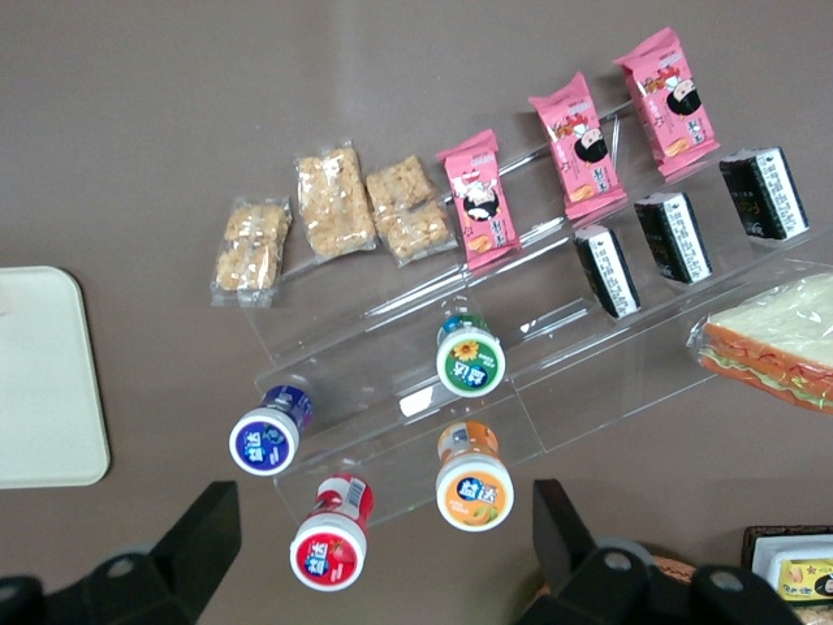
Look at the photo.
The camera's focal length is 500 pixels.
Query: Relative to the green gum, is a rightward gripper move in the camera view a move toward or away from it?
Result: toward
Query: To extend this photo's scene beyond the green gum, continuing away from the gripper, should I add canvas on the left or right edge?
Result: right
